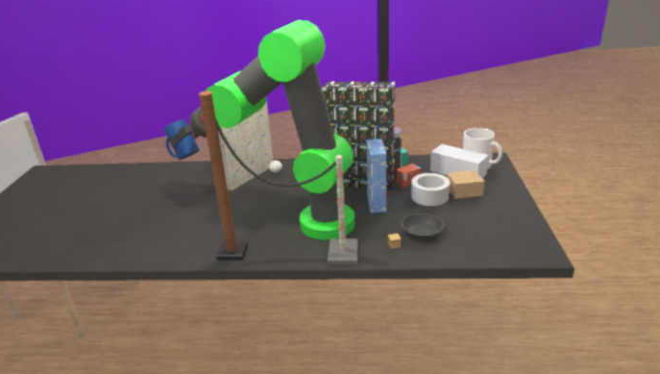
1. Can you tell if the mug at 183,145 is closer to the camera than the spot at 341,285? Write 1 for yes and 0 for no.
1
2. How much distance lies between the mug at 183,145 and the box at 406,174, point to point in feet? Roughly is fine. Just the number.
2
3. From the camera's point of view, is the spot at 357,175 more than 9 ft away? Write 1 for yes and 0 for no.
0
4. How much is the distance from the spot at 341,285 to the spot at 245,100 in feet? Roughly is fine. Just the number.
5
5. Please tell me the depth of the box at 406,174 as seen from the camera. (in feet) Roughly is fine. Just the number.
5
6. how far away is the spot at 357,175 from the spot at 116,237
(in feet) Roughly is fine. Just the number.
2
